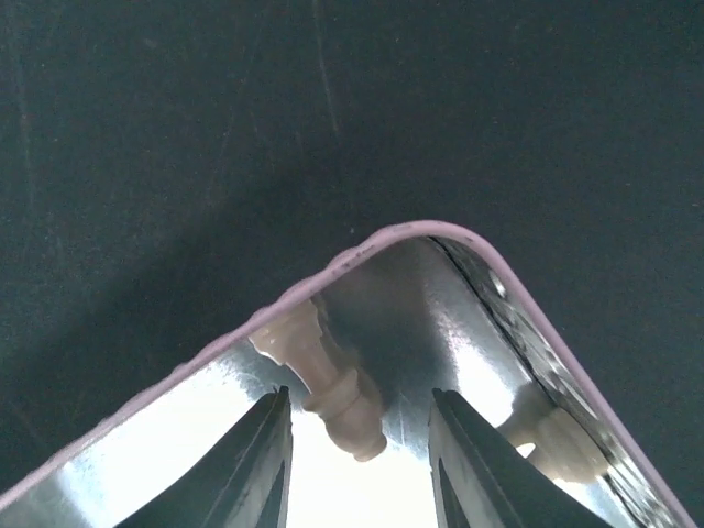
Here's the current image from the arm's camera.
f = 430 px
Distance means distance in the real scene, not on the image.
Prompt: Measure the spot at pixel x=375, y=490 to the spot at pixel x=440, y=311, straight line. Use a full sentence.
Response: From the spot at pixel x=375, y=490 to the spot at pixel x=440, y=311 it is 52 millimetres.

Prompt: Let me check the distance from the spot at pixel x=133, y=504 to the spot at pixel x=89, y=163. Use a full sentence.
Response: A string stretched from the spot at pixel x=133, y=504 to the spot at pixel x=89, y=163 would measure 96 millimetres.

Prompt: What distance is the spot at pixel x=375, y=490 from the camera at? Tell me briefly.
Response: The spot at pixel x=375, y=490 sits 116 millimetres from the camera.

Prompt: what's the real distance the spot at pixel x=297, y=394 to the spot at pixel x=539, y=46
Reply in plain English.
Response: Straight-line distance, the spot at pixel x=297, y=394 to the spot at pixel x=539, y=46: 111 millimetres.

Prompt: Tell me the distance from the viewpoint to the spot at pixel x=297, y=394. Tell me briefly.
Response: The depth of the spot at pixel x=297, y=394 is 116 millimetres.

Prompt: The spot at pixel x=133, y=504 closer than 220 millimetres to the lens?
Response: yes

Prompt: Checking: how far is the spot at pixel x=440, y=311 from my camera right now? Use a full sentence.
Response: The z-distance from the camera to the spot at pixel x=440, y=311 is 111 millimetres.

